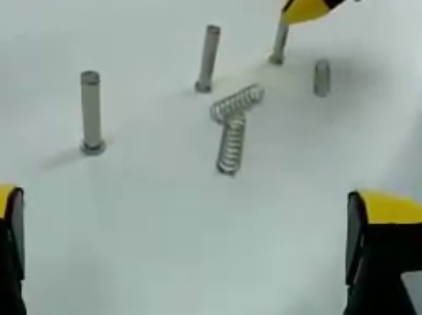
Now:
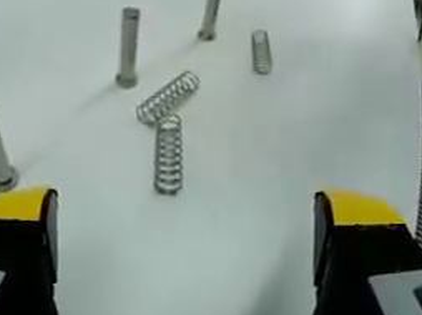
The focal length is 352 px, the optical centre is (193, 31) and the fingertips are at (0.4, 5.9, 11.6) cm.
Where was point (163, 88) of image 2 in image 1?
[234, 94]
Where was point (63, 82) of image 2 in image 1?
[149, 82]
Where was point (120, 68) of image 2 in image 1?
[199, 76]
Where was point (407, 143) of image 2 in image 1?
out of view
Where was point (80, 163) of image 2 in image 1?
[157, 143]
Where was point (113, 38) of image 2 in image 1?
[195, 51]
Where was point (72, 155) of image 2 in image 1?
[151, 136]
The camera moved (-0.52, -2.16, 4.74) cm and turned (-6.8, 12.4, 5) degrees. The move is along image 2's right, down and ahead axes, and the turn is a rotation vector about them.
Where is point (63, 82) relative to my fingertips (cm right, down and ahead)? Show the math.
In image 1: (149, 82)
Lens distortion: small
Without the rotation = (149, 82) rotated by (6.8, -12.4, -5) degrees = (72, 48)
Disparity in y = 48 − 82 = -34 px
Pixels from centre = 48 − 31 = 17 px
Depth = (focal length × move down − pixels from centre × move ahead) / disparity = (352 × (-2.16) − 17 × 4.74) / (-34) = (-760.32 − 80.58) / (-34) = -840.9 / (-34) = 24.7 cm
Right of the camera ≈ -9.6 cm
Down from the camera ≈ 3.8 cm
Offset = (right, down, depth) − fingertips = (-9.6, 3.8, 24.7) − (0.4, 5.9, 11.6) = (-10.0, -2.1, 13.1) cm
Between the fingers? no
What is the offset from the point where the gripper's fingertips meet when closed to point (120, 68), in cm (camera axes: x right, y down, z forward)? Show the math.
In image 1: (199, 76)
Lens distortion: small
Without the rotation = (199, 76) rotated by (6.8, -12.4, -5) degrees = (124, 37)
Disparity in y = 37 − 68 = -31 px
Pixels from centre = 37 − 31 = 6 px
Depth = (focal length × move down − pixels from centre × move ahead) / disparity = (352 × (-2.16) − 6 × 4.74) / (-31) = (-760.32 − 28.44) / (-31) = -788.76 / (-31) = 25.4 cm
Right of the camera = (x − centre x) × depth / focal length = (120 − 193) × 25.4 / 352 = -5.3 cm
Down from the camera = (y − centre y) × depth / focal length = (68 − 31) × 25.4 / 352 = 2.7 cm
Offset = (right, down, depth) − fingertips = (-5.3, 2.7, 25.4) − (0.4, 5.9, 11.6) = (-5.7, -3.2, 13.8) cm
Between the fingers? no
